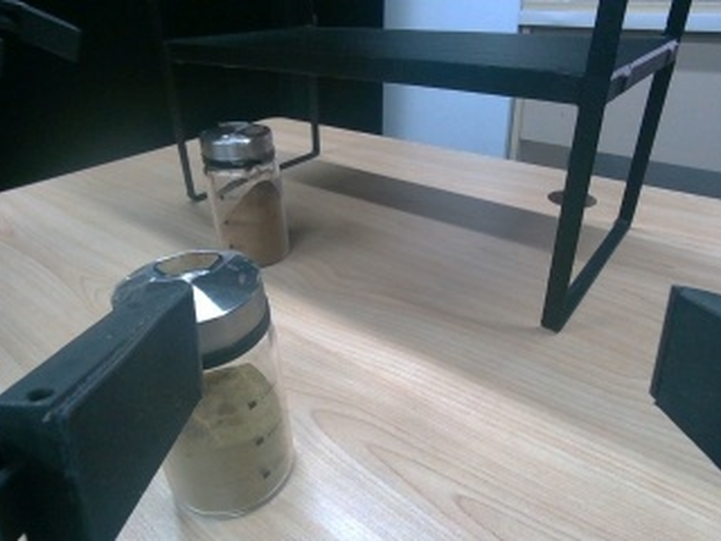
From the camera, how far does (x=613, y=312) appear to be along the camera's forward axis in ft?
1.416

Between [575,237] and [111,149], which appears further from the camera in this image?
[111,149]

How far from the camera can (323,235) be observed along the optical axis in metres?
0.593

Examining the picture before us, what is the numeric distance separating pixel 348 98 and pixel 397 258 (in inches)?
45.85

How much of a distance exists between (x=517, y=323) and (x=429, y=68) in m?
0.226

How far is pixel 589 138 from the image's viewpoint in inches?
13.10

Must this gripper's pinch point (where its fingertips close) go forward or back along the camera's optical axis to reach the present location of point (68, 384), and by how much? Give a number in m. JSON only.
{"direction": "back", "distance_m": 0.049}

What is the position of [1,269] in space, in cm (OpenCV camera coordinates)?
(-39.0, -0.1, 54.6)

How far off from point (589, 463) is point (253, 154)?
39.4 cm

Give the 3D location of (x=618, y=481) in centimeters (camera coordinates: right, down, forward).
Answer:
(15.4, 12.6, 28.4)

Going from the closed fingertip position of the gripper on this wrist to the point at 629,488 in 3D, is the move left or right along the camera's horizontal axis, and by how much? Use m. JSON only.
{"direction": "right", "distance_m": 0.145}

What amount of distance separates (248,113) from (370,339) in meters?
1.056

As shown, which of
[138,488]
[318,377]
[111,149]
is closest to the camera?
[138,488]

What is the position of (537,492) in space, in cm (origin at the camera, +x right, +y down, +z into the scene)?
(10.3, 13.0, 28.0)

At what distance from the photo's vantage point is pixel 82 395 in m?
0.062

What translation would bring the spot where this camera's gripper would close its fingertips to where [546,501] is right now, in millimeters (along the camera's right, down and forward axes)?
(93, 126, 164)

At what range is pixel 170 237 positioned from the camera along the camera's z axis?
0.600 m

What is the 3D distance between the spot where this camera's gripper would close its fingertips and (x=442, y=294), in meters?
0.366

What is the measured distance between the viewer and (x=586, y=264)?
0.495m

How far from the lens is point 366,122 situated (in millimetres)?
1653

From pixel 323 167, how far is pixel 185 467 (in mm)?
617

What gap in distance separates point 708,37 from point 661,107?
1.106 meters

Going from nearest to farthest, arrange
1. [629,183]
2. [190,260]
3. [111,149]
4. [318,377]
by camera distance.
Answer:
[190,260], [318,377], [629,183], [111,149]

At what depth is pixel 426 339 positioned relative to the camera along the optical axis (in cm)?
41.0

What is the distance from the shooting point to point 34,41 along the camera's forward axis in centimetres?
49.6

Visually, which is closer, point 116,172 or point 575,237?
point 575,237
